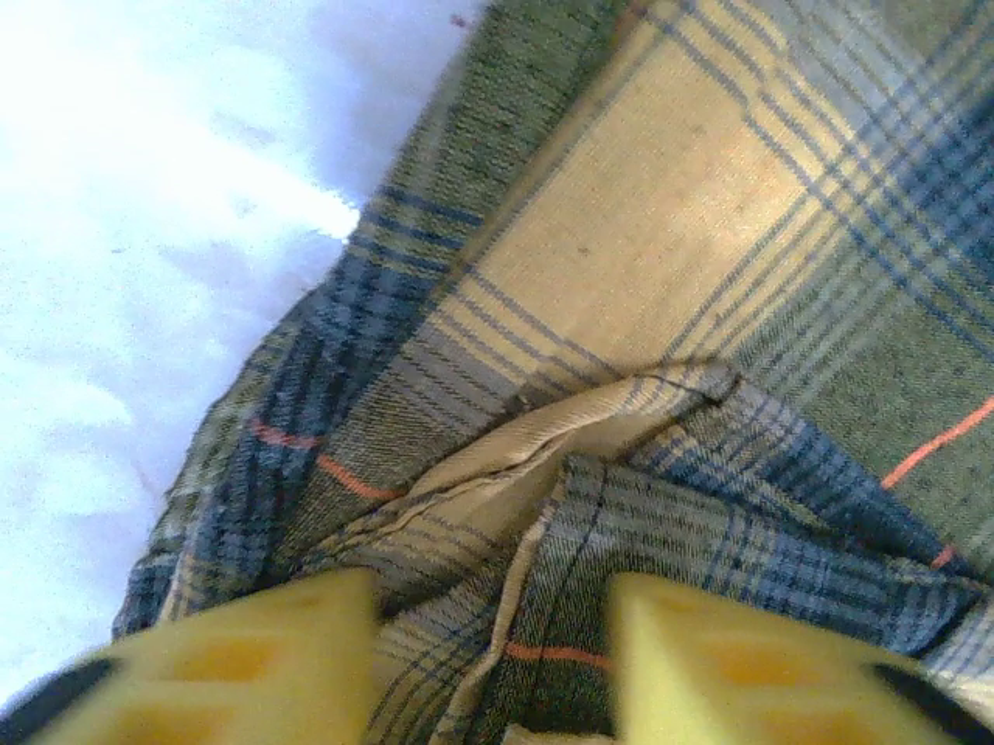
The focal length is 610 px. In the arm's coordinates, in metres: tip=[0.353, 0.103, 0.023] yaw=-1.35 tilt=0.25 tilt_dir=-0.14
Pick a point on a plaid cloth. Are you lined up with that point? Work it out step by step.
Plaid cloth: pixel (544, 466)
Where the gripper would land: (491, 600)
Offset right in the image: about 0.008 m
Offset up in the image: about 0.021 m
Image right, in the arm's axes = (cos(yaw), sin(yaw)) = (cos(-1.35), sin(-1.35)) = (0.219, -0.976)
Image up, in the arm's axes = (-sin(yaw), cos(yaw)) = (0.976, 0.219)
Move = offset right * image right + offset up * image up = 0.008 * (0.219, -0.976) + 0.021 * (0.976, 0.219) = (0.022, -0.003) m
Goal = tip + move = (0.353, 0.103) + (0.022, -0.003) = (0.375, 0.100) m
Distance to move = sqrt(0.022^2 + (-0.003)^2) = 0.022 m
Lined up (within 0.02 m)? 0.022 >= 0.02, so no
